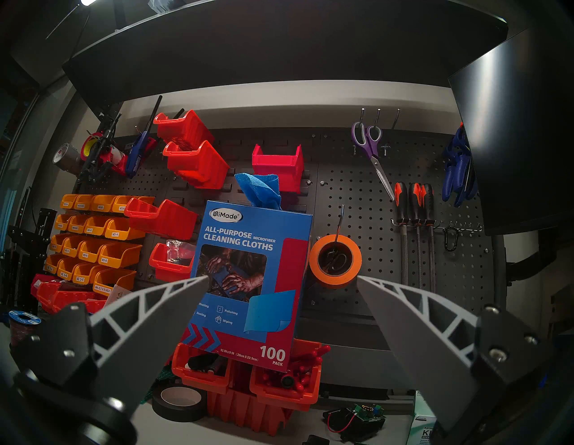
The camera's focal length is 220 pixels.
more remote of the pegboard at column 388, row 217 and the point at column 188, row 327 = The pegboard at column 388, row 217.
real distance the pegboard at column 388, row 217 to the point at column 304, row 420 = 48.5 centimeters.
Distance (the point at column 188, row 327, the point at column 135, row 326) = 31.4 centimeters.
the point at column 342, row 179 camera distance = 57.4 centimeters.
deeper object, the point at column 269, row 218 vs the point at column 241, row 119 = The point at column 241, row 119.
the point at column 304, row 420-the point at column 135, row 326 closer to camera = The point at column 135, row 326.
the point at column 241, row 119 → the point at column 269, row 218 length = 64.4 centimeters.
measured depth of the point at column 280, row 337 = 30.4 centimeters.
